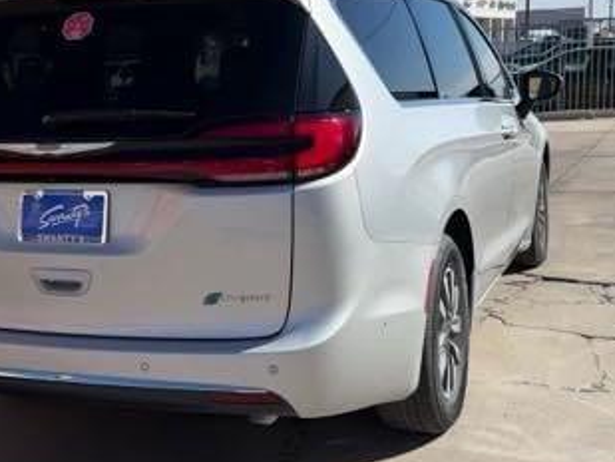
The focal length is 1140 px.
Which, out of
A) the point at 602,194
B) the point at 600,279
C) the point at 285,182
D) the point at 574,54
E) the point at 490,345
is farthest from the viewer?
the point at 574,54

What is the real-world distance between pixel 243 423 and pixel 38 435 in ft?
2.87

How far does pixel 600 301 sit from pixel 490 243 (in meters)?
1.74

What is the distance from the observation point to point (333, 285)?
3596 mm

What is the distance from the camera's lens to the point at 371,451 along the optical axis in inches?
179

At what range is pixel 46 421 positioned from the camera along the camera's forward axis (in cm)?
494

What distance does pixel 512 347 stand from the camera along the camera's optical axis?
593 centimetres

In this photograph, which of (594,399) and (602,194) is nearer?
(594,399)

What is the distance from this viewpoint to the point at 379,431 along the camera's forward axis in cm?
474

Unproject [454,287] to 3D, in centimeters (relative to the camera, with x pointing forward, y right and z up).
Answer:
(464, 59, -23)

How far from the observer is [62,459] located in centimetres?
450

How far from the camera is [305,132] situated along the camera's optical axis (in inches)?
139

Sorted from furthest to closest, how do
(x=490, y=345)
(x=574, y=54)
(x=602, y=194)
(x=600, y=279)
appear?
(x=574, y=54), (x=602, y=194), (x=600, y=279), (x=490, y=345)

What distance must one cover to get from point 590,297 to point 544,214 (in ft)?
3.35

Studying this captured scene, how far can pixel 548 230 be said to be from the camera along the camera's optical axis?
344 inches

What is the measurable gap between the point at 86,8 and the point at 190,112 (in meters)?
0.60

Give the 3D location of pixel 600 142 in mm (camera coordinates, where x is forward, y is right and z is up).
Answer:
(17865, 4483, 1368)

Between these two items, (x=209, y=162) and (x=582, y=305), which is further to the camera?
(x=582, y=305)

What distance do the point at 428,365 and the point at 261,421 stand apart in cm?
83

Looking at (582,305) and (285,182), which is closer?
(285,182)

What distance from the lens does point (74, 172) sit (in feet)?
12.0

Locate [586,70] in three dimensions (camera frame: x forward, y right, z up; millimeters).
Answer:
(23894, 5725, 3311)

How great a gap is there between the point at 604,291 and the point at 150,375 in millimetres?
4206
